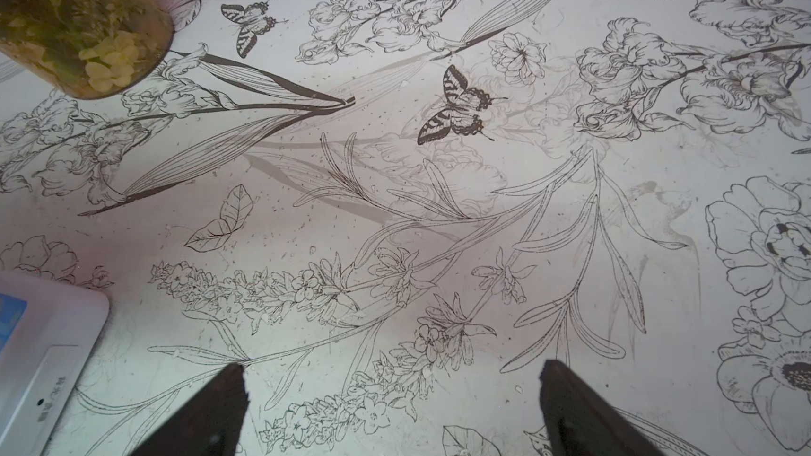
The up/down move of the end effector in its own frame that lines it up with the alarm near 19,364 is 9.3 cm down.
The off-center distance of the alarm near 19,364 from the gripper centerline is 24.1 cm to the left.
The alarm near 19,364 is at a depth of 20.5 cm.
